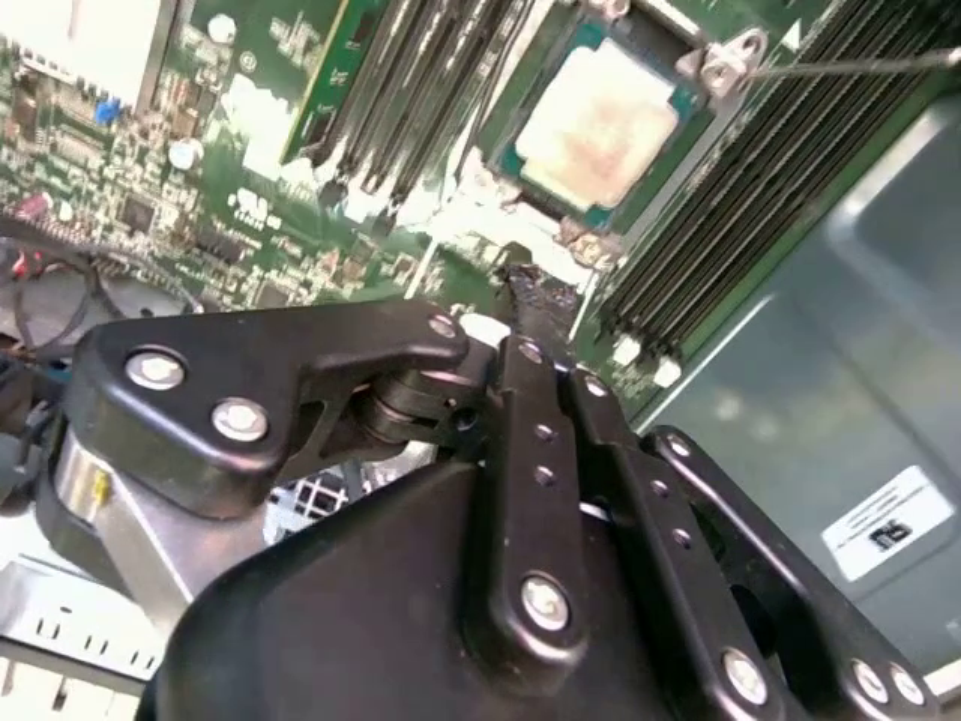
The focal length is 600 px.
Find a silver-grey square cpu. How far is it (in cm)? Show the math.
Pixel: (602, 126)
Opposite edges: (543, 91), (648, 167)
Apparent size = sqrt((648 - 543)**2 + (167 - 91)**2) = 130 px
Actual size ~ 4.4 cm
Depth = focal length * actual size / apparent size = 600 * 4.4 / 130 = 20.3 cm
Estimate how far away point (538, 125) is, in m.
0.196
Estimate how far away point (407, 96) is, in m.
0.197
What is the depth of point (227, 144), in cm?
21.1
